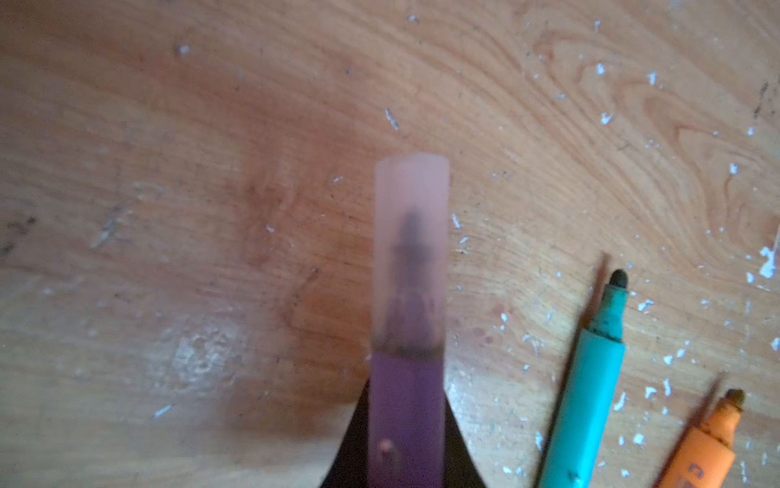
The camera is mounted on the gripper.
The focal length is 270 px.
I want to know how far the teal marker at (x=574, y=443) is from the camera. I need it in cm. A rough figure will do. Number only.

11

